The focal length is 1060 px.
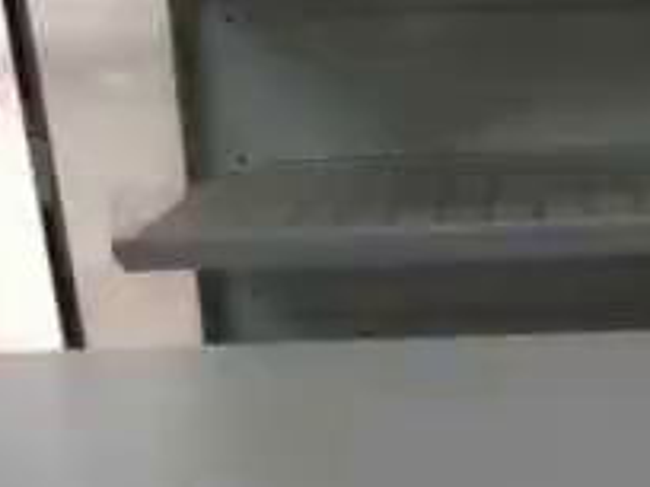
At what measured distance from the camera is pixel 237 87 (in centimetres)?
157.4

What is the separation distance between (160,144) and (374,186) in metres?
0.556

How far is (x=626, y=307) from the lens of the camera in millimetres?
1487

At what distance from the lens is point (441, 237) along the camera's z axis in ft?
3.825

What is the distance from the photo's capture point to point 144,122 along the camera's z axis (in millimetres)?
1823

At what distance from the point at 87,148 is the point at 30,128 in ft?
2.425

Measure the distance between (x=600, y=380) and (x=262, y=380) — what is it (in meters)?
0.189

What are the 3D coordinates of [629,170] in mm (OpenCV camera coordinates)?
(395, -96, 1337)

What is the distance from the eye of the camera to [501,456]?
47.6cm

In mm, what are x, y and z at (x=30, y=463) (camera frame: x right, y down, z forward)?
(-138, 106, 533)

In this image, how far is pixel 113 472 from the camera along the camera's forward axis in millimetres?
509

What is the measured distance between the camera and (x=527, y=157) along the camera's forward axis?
146.5 centimetres

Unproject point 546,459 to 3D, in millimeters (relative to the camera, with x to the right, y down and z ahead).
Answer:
(101, 98, 467)

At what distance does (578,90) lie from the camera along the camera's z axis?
1.470 meters

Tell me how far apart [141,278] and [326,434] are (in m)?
1.407

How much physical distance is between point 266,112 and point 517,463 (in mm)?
1155

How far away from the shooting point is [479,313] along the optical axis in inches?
60.52
